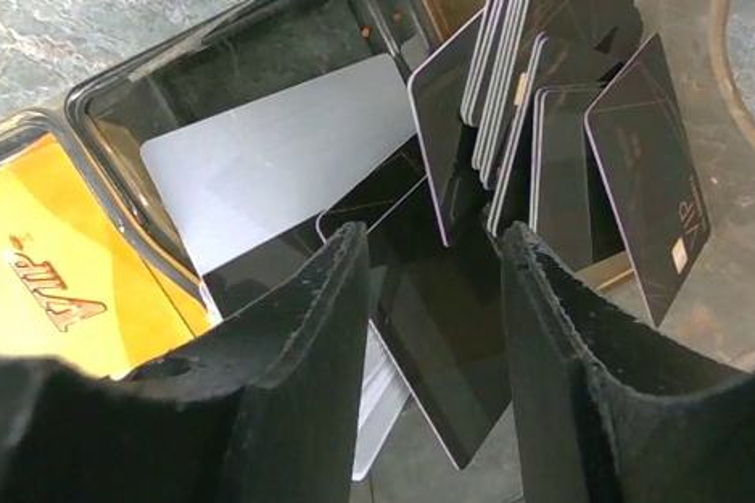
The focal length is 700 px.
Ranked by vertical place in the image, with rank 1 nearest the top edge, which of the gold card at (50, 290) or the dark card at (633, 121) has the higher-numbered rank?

The gold card

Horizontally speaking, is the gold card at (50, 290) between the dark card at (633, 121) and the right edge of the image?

No

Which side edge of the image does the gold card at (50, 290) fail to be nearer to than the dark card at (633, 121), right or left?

Right

